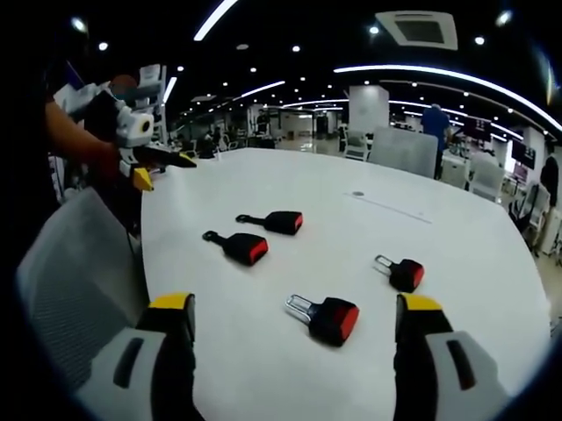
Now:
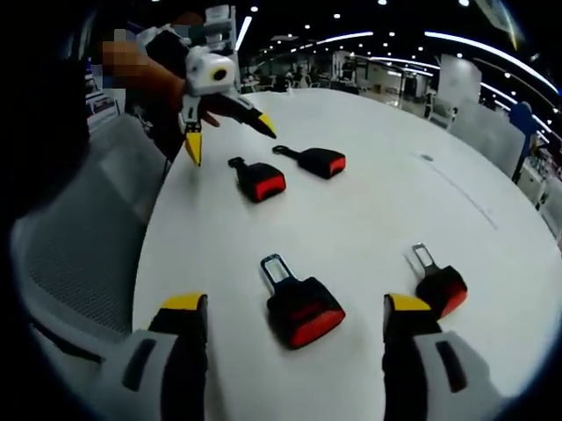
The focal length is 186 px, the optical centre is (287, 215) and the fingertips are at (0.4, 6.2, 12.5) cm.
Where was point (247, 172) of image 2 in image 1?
[229, 243]
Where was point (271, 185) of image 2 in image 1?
[259, 249]
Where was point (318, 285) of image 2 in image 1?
[335, 299]
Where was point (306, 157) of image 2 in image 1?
[271, 221]
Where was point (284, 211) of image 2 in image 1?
[276, 266]
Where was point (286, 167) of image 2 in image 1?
[260, 233]
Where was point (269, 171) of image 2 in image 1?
[252, 238]
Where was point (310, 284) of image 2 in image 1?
[330, 301]
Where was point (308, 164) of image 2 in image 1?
[274, 226]
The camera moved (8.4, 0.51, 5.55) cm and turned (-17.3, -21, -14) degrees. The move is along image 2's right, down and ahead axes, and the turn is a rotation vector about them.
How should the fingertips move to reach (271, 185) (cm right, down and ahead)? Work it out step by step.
Match in image 1: (259, 249)
Lens distortion: small
Without the rotation = (259, 249) rotated by (17.3, 21, 14) degrees = (327, 193)
Disparity in x = 327 - 271 = 56 px
Pixels from centre = 327 - 287 = 40 px
Depth = (focal length * move right - pixels from centre * move ahead) / disparity = (186 * 8.4 - 40 * 5.55) / 56 = (1562.4 - 222) / 56 = 1340.4 / 56 = 23.9 cm
Right of the camera = (x - centre x) * depth / focal length = (271 - 287) * 23.9 / 186 = -2.1 cm
Down from the camera = (y - centre y) * depth / focal length = (185 - 215) * 23.9 / 186 = -3.9 cm
From the fingertips = (right, down, depth) - fingertips = (-2.1, -3.9, 23.9) - (0.4, 6.2, 12.5) = (-2.5, -10.1, 11.4) cm
If I closed now, would that point be between the fingertips? no
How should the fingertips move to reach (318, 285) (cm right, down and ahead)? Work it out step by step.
Match in image 1: (335, 299)
Lens distortion: small
Without the rotation = (335, 299) rotated by (17.3, 21, 14) degrees = (391, 263)
Disparity in x = 391 - 318 = 73 px
Pixels from centre = 391 - 287 = 104 px
Depth = (focal length * move right - pixels from centre * move ahead) / disparity = (186 * 8.4 - 104 * 5.55) / 73 = (1562.4 - 577.2) / 73 = 985.2 / 73 = 13.5 cm
Right of the camera ≈ 2.3 cm
Down from the camera ≈ 5.5 cm
From the fingertips = (right, down, depth) - fingertips = (2.3, 5.5, 13.5) - (0.4, 6.2, 12.5) = (1.9, -0.7, 1.0) cm
If I closed now, would that point be between the fingertips? maybe
